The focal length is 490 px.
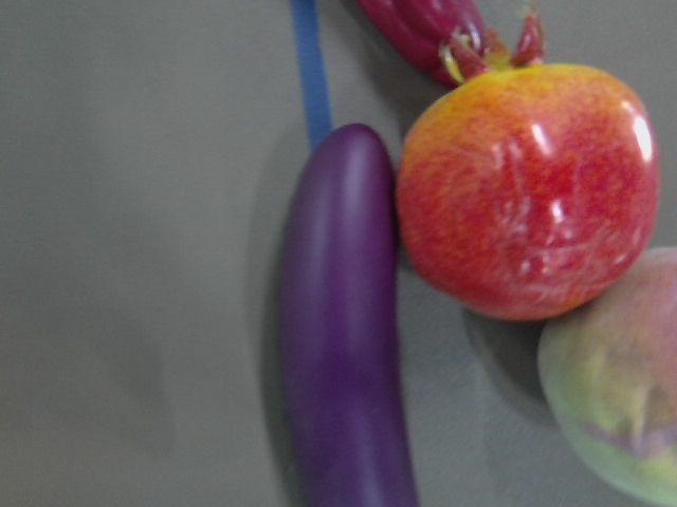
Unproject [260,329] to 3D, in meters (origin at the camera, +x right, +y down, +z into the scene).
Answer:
(-0.032, 0.030, 0.201)

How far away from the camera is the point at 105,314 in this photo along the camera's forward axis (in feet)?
0.633

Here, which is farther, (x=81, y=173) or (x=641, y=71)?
(x=641, y=71)

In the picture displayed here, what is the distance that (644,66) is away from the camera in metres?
0.217

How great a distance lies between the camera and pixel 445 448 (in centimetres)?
21.2

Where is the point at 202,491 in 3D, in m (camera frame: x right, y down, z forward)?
(-0.056, 0.097, 0.200)

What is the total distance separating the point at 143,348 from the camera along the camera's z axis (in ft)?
0.641

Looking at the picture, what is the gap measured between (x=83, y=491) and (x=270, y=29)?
200 mm

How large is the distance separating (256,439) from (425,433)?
7.2 cm

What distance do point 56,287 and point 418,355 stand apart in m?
0.147

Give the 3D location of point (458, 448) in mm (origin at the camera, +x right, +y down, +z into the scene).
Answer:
(52, 84, 213)

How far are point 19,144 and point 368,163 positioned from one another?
133 millimetres

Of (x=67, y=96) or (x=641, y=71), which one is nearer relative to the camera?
(x=67, y=96)

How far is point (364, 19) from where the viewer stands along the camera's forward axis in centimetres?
20.1

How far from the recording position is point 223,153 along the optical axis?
0.196m

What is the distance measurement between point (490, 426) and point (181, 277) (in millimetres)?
146

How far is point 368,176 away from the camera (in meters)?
0.186

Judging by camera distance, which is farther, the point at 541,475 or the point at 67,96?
the point at 541,475

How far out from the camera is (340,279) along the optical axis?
181 millimetres

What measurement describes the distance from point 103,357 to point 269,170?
9.9 cm

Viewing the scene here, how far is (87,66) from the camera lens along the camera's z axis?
0.189m
